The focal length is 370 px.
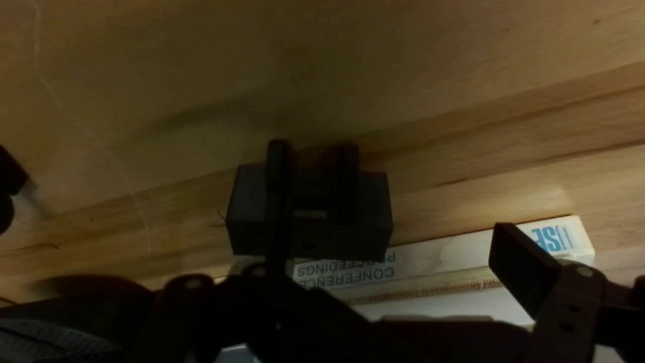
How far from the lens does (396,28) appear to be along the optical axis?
131 mm

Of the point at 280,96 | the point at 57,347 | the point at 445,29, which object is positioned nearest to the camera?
the point at 445,29

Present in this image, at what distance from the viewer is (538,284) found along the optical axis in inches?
4.99

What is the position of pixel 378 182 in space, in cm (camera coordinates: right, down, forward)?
(2.6, -0.1, 17.8)

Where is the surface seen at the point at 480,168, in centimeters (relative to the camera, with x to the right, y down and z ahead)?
(7.7, -0.8, 18.2)

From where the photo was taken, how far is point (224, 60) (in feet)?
0.464

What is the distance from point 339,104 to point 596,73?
99 millimetres

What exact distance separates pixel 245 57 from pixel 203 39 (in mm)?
16

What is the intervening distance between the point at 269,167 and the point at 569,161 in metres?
0.142

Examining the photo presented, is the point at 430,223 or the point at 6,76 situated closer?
the point at 6,76

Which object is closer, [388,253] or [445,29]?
[445,29]

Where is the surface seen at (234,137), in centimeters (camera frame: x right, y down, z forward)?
(-4.2, -2.1, 17.1)

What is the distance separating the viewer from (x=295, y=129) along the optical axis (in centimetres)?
16.7

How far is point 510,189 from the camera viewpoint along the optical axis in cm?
19.4

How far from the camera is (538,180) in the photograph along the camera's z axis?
0.187 m

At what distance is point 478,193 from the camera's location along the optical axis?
0.196 meters

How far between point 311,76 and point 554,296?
10.9 centimetres

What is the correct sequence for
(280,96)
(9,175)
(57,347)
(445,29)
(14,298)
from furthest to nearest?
1. (14,298)
2. (57,347)
3. (9,175)
4. (280,96)
5. (445,29)

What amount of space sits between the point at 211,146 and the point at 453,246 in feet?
0.489

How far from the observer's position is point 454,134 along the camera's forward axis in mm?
166

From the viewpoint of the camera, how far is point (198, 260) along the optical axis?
0.844 ft

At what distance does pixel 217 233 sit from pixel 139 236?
2.02 inches

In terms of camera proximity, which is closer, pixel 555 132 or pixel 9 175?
pixel 555 132
